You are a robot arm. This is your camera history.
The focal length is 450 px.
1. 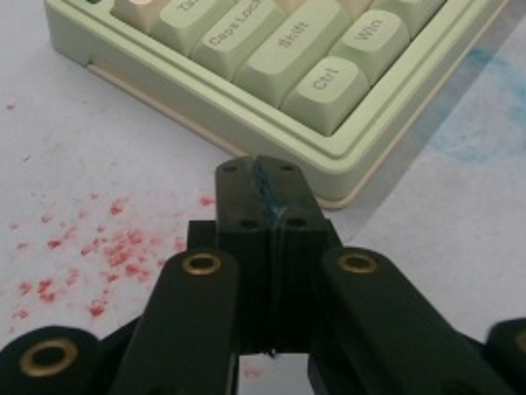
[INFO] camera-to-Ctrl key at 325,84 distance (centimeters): 13.2
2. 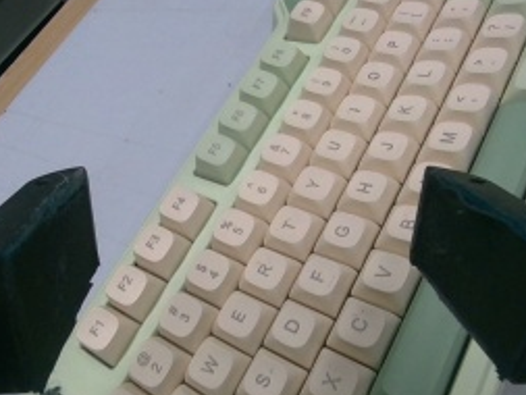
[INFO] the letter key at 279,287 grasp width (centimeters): 1.7
